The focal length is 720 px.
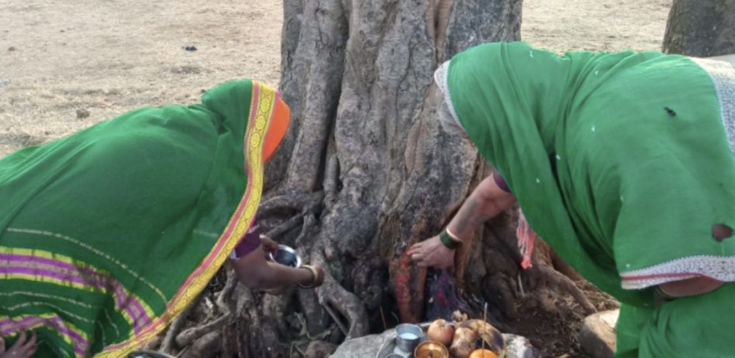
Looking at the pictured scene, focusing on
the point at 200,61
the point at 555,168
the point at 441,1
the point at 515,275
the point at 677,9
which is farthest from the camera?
the point at 200,61

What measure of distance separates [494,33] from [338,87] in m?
0.81

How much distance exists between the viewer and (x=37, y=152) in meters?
2.16

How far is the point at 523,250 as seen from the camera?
106 inches

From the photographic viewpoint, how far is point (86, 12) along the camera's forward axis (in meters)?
10.1

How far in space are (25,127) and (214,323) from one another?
3.46 meters

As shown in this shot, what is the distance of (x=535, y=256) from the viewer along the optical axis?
3.69m

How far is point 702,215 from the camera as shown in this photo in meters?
1.57

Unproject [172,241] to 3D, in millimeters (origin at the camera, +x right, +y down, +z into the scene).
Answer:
(-572, 183, 2124)

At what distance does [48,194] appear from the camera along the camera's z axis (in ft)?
6.55

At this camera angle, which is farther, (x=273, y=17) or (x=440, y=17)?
(x=273, y=17)

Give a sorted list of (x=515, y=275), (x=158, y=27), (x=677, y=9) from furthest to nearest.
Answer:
(x=158, y=27) > (x=677, y=9) > (x=515, y=275)

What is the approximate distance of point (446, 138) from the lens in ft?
10.5

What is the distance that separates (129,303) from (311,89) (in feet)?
5.28

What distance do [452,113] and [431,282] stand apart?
4.74 feet

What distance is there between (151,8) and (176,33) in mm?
1697

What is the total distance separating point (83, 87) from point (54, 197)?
17.5 feet

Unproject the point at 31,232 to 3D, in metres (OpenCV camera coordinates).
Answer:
(-0.92, 0.15, 1.99)

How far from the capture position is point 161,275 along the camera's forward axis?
2.14 m

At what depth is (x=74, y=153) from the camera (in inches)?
81.1

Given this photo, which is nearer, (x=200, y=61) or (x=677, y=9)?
(x=677, y=9)

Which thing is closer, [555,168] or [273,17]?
[555,168]

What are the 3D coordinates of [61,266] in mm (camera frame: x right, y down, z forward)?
(-860, 246, 2044)
